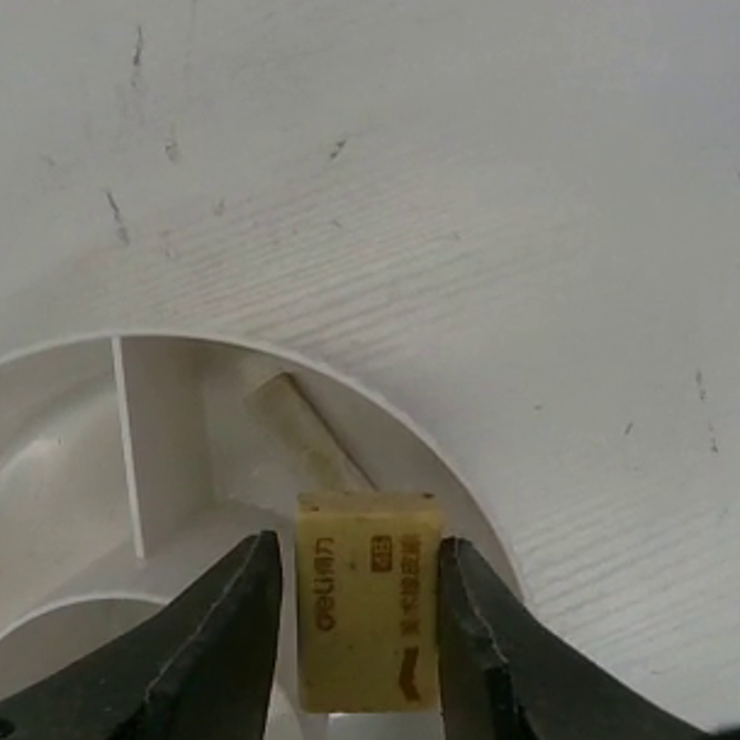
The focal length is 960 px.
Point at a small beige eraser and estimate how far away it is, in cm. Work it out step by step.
Location: (366, 548)
Opposite edges: (368, 495), (368, 712)
Size in the image = 712 - 495 = 217 px
Physical size ≈ 3.4 cm
Depth = focal length × physical size / size in the image = 960 × 3.4 / 217 = 15.0 cm
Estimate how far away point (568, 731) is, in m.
0.077
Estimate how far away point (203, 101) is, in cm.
26.1
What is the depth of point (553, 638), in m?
0.104
